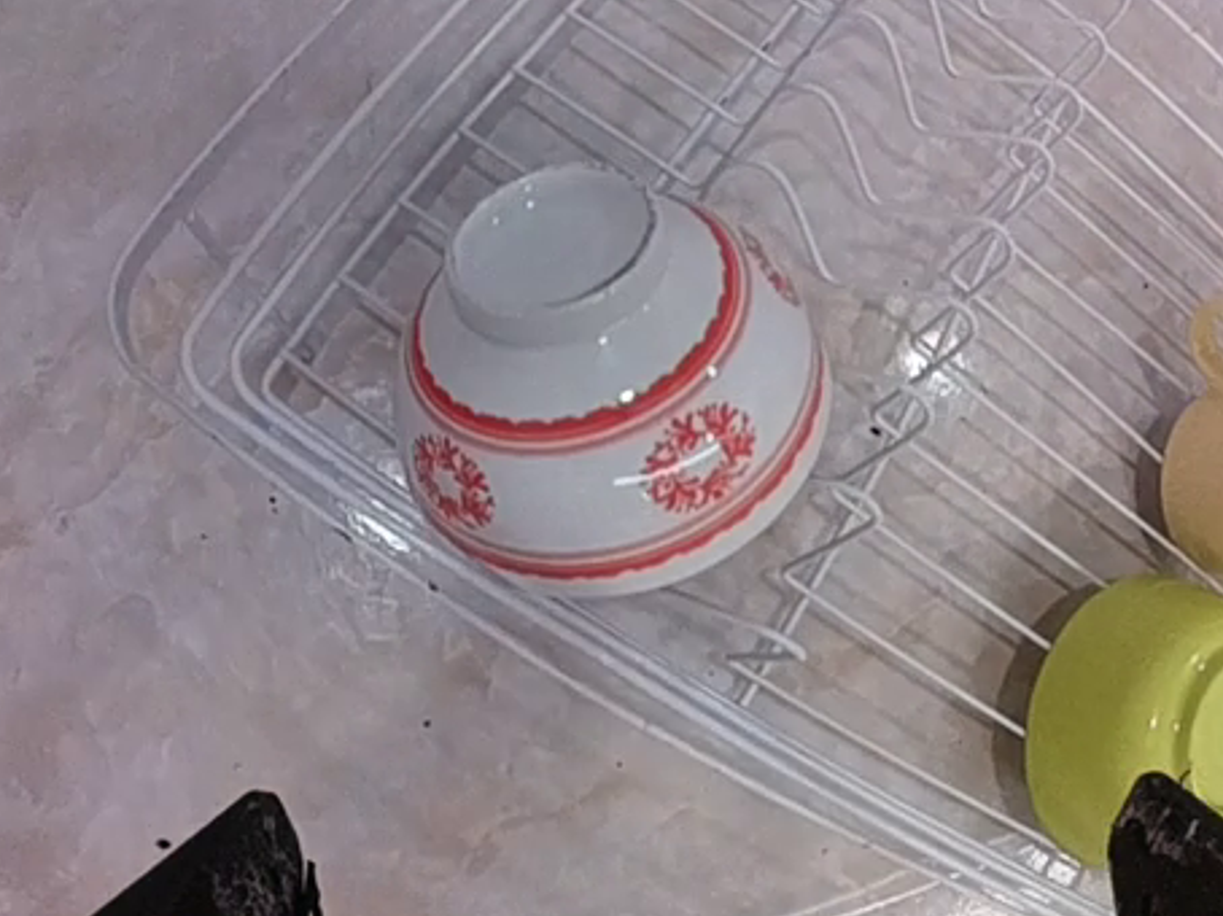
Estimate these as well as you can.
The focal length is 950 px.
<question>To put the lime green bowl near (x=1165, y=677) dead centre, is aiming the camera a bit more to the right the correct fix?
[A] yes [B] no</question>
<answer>A</answer>
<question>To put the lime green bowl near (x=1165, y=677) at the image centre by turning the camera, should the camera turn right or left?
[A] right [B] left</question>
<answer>A</answer>
